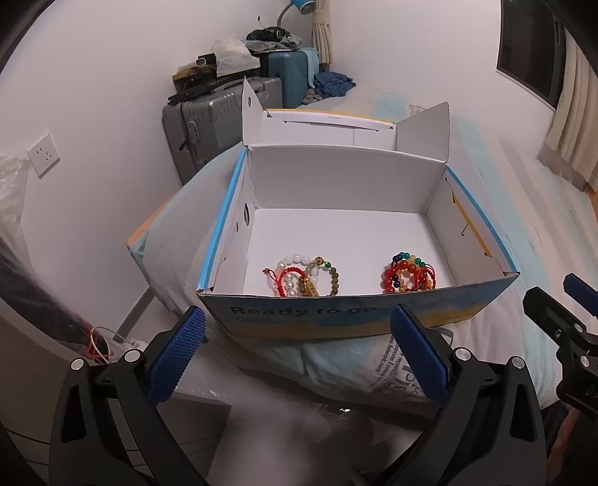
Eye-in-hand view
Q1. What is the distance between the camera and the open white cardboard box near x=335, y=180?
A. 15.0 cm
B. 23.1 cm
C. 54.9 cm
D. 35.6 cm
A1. D. 35.6 cm

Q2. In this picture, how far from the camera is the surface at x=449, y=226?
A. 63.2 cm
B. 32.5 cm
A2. B. 32.5 cm

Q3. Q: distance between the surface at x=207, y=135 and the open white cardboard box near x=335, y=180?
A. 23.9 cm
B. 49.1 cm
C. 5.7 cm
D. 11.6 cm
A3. B. 49.1 cm

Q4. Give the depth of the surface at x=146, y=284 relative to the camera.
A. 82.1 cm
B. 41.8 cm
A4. A. 82.1 cm

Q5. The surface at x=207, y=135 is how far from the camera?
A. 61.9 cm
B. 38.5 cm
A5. A. 61.9 cm

